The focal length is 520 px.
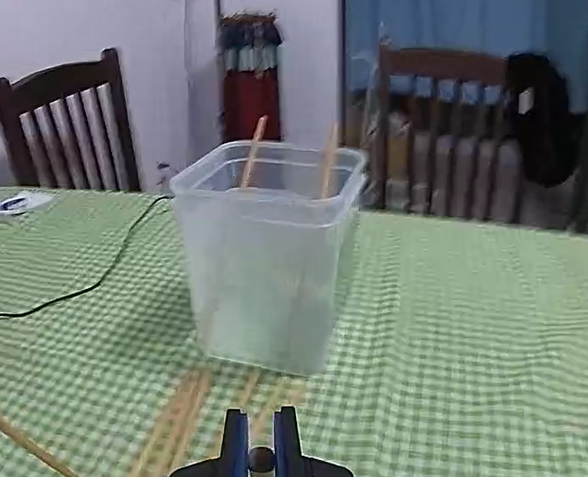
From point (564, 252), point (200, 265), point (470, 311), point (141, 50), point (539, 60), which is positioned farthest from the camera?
point (141, 50)

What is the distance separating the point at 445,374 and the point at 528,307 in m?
0.17

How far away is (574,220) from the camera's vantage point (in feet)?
6.98

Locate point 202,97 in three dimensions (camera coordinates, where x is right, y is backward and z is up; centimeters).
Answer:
(-35.3, -199.1, 55.9)

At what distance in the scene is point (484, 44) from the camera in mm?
2939

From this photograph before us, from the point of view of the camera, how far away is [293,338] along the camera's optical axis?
0.46 m

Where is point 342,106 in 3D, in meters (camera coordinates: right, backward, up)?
(0.202, -2.107, 0.546)

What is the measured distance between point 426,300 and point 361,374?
15.0cm

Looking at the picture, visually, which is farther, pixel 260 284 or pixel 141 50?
pixel 141 50

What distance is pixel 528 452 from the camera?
373 mm

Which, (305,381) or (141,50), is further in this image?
(141,50)

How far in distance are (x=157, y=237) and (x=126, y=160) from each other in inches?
25.09

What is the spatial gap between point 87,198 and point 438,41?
2.75 metres

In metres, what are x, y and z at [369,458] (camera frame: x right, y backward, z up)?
(0.060, -0.372, -0.167)

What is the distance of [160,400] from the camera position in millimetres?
434

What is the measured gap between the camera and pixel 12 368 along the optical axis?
1.532ft

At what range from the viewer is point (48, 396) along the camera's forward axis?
434 mm

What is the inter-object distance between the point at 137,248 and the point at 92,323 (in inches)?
6.99

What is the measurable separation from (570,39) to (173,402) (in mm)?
3202

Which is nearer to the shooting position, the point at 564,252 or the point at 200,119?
the point at 564,252

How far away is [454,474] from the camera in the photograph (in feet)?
1.18

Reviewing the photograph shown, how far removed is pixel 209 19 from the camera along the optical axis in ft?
6.06

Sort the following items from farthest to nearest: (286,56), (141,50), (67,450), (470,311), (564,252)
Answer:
(286,56), (141,50), (564,252), (470,311), (67,450)
